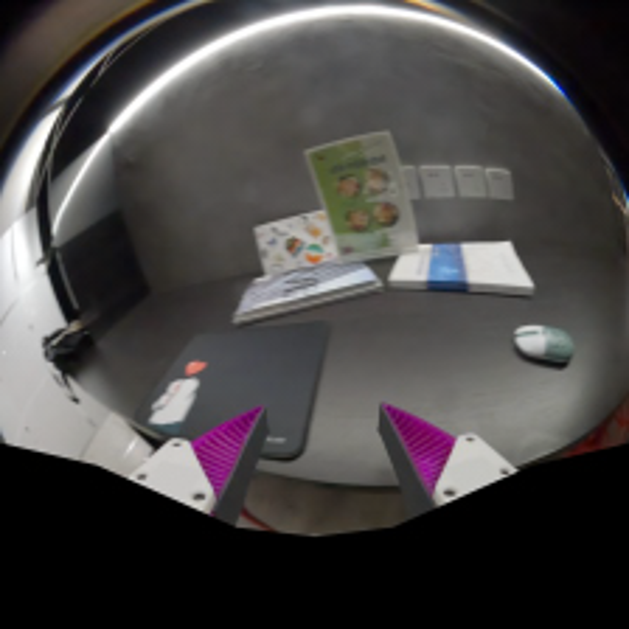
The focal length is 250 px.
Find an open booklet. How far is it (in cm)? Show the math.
Pixel: (304, 287)
Edges: (239, 303), (373, 272)
Size in the image = √((373 - 239)² + (303 - 272)²) = 138 px
True size ≈ 30.8 cm
Depth = focal length · true size / size in the image = 250 · 30.8 / 138 = 55.8 cm
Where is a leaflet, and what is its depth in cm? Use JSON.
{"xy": [358, 192], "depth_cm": 52.4}
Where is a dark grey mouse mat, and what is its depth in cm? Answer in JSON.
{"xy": [259, 374], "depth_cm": 33.1}
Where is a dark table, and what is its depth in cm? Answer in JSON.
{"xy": [422, 352], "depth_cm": 29.6}
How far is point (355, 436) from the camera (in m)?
0.22
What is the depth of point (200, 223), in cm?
73.6
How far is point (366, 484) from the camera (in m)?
0.17
